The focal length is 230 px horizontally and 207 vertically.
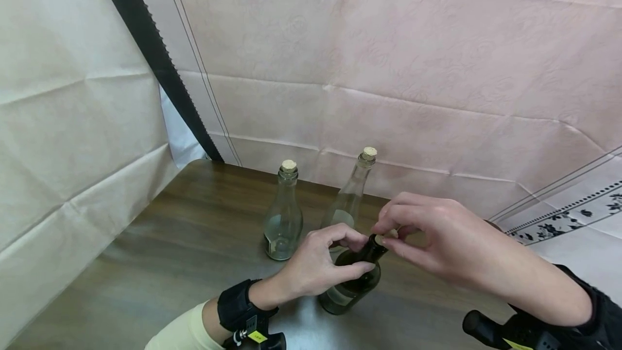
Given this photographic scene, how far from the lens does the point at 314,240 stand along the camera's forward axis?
0.307 metres

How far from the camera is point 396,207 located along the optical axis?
24.0cm

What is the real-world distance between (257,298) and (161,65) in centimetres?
48.9

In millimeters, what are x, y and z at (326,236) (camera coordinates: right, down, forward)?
(19, 91, 311)

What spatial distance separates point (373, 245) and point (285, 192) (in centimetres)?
16.9

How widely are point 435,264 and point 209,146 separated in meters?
0.657

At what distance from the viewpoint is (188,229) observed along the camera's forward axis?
22.61 inches

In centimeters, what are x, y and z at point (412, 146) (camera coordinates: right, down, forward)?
(22.9, -7.3, 53.3)

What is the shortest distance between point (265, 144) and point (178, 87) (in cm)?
23.8

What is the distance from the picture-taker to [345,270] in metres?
0.302

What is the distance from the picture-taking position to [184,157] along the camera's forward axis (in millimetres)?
705

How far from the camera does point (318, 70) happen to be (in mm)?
431

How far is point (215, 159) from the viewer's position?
74.9 cm

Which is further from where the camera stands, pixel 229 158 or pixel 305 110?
pixel 229 158

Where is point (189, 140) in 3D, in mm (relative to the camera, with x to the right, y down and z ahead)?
(-364, -115, 679)

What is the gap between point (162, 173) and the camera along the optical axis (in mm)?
635

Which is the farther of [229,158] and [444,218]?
[229,158]

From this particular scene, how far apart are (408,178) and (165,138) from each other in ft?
2.149

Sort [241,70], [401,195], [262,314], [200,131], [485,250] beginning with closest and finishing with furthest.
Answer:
[485,250] < [401,195] < [262,314] < [241,70] < [200,131]

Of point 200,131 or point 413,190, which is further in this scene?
point 413,190

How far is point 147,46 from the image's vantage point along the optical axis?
411mm

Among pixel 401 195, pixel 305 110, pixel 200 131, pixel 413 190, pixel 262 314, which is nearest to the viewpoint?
pixel 401 195

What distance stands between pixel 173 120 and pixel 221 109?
5.81 inches
